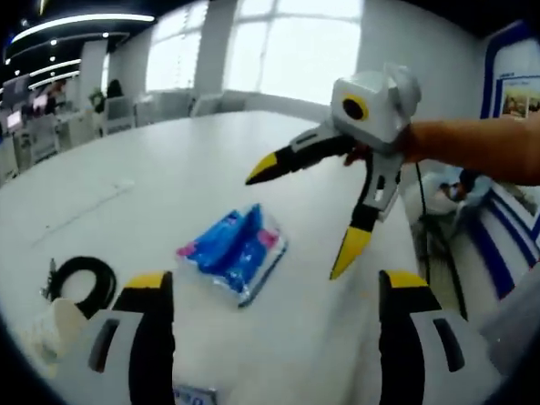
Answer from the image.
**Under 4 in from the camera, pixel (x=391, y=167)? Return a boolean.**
false

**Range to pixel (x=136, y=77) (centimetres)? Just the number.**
305.2

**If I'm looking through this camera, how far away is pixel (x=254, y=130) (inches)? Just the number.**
36.1

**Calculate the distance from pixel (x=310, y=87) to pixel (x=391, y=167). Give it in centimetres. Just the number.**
223.2

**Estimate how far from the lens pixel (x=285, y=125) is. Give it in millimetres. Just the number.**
1213

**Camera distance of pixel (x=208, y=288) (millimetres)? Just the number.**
202

